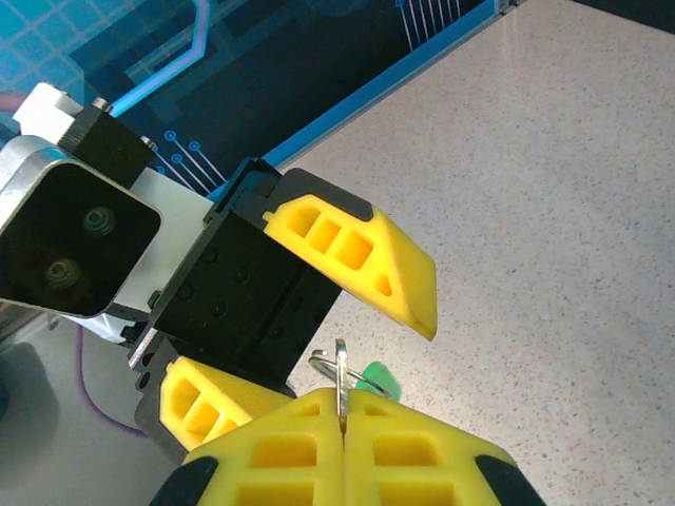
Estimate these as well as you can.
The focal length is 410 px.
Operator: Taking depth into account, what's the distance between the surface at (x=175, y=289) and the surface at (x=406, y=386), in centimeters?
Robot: ~36.1 cm
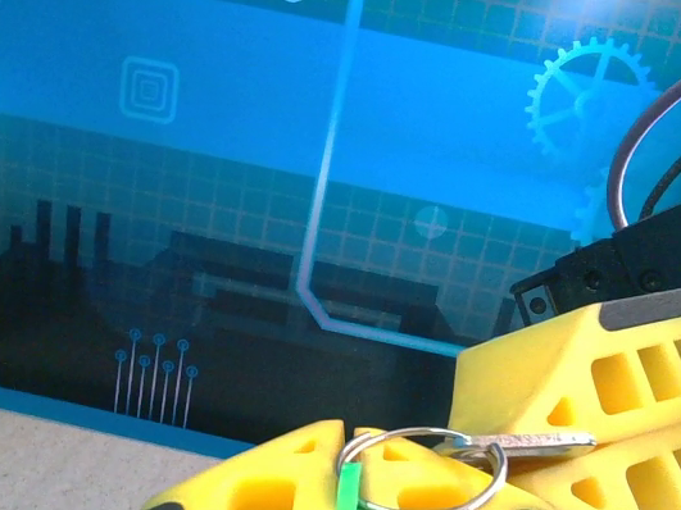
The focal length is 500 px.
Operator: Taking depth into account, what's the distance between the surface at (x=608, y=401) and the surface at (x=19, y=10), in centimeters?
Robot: ~79.1 cm
